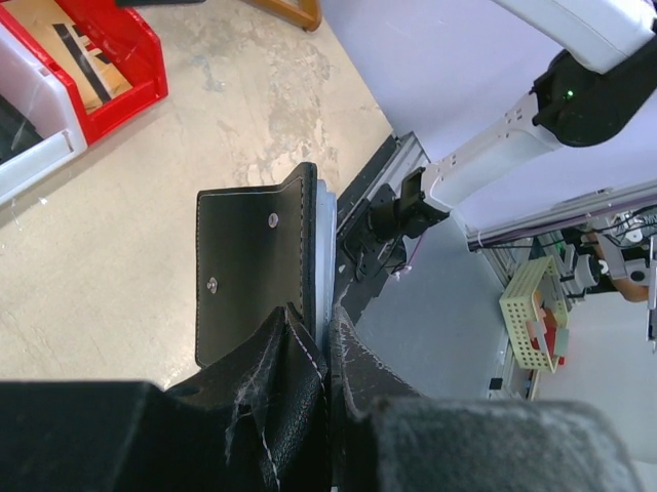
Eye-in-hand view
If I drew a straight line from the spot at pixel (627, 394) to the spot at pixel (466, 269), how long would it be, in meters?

2.273

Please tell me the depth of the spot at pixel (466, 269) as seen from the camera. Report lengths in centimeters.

92.7

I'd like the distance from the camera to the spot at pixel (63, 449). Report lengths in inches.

1.2

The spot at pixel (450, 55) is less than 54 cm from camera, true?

No

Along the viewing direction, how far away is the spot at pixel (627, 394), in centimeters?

241.9

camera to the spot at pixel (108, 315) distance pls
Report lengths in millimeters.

390

